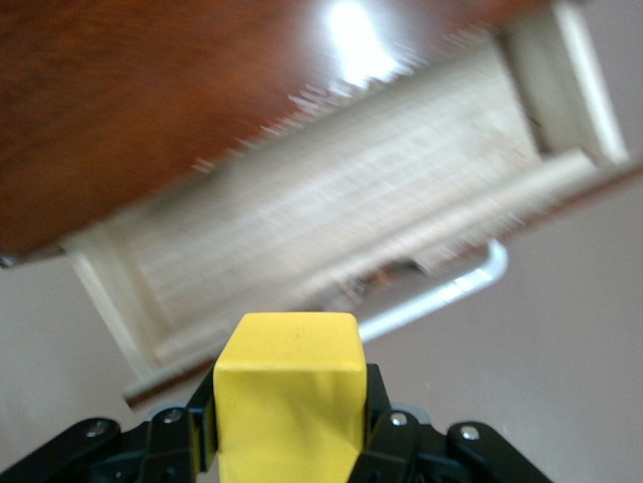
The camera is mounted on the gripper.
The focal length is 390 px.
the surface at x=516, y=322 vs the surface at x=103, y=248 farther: surface at x=516, y=322
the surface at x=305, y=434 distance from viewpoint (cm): 13
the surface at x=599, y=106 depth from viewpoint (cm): 23
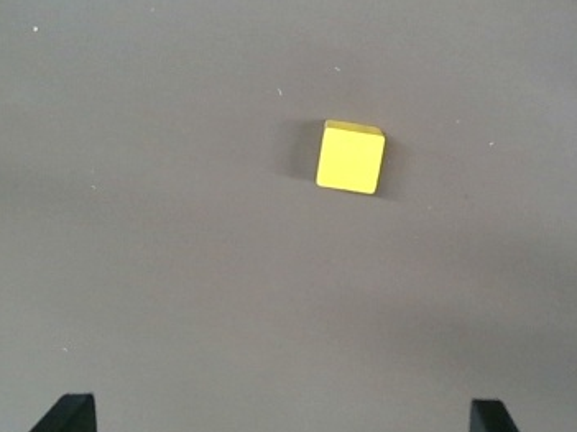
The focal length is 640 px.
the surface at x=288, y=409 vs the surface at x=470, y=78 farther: surface at x=288, y=409
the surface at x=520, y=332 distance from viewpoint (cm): 60
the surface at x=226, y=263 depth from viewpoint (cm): 61
